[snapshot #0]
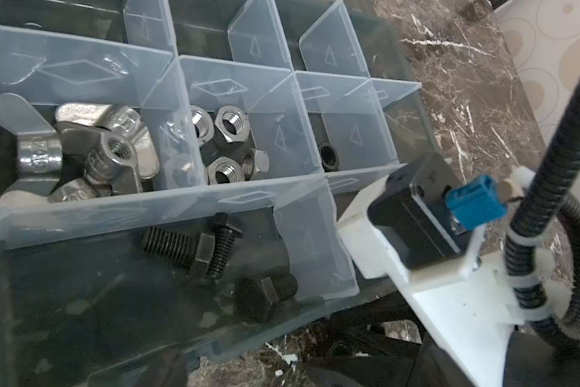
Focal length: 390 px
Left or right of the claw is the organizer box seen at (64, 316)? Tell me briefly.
From what I can see, left.
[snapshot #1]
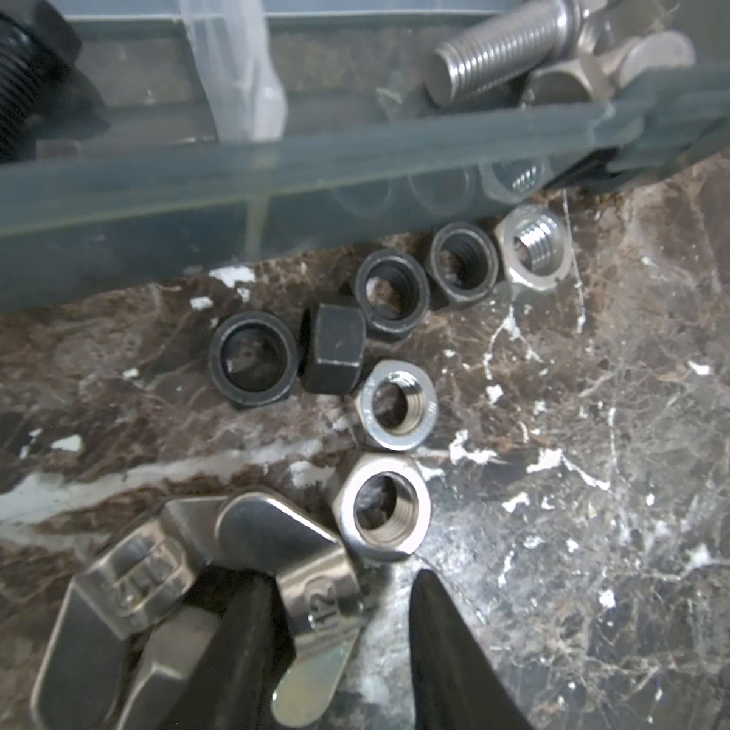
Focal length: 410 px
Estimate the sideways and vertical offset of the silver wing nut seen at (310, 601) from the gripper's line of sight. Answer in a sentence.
Move 0.6 centimetres left and 0.7 centimetres up.
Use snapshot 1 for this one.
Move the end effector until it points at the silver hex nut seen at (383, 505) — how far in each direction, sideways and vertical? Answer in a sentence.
You'd go 1.2 centimetres right and 0.8 centimetres up.
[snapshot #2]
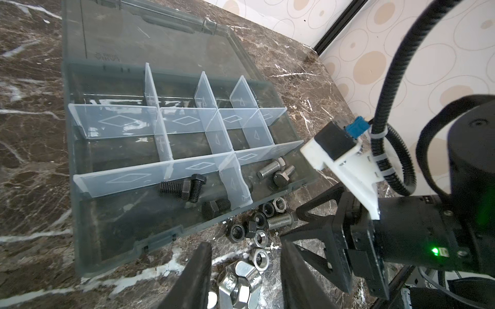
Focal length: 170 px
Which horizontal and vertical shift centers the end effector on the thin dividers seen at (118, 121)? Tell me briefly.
Just 13.7 centimetres left and 3.2 centimetres up.
